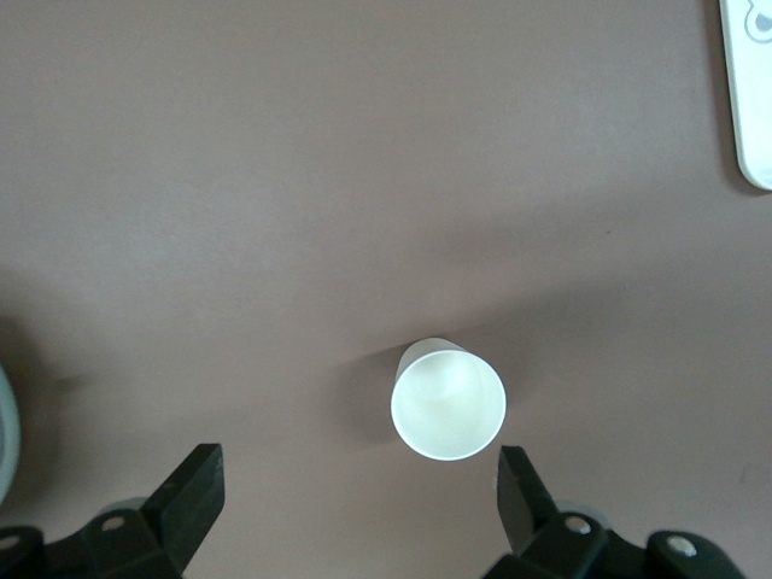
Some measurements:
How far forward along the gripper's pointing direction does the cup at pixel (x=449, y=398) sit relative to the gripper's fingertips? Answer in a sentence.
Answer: In the pointing direction, the distance still to close between the jaws and the cup at pixel (x=449, y=398) is 22.2 cm.
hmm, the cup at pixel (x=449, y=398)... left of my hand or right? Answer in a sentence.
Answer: The cup at pixel (x=449, y=398) is positioned to the gripper's right.
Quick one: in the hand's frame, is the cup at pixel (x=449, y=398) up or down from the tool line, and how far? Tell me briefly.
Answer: You'd move 4.4 cm down.
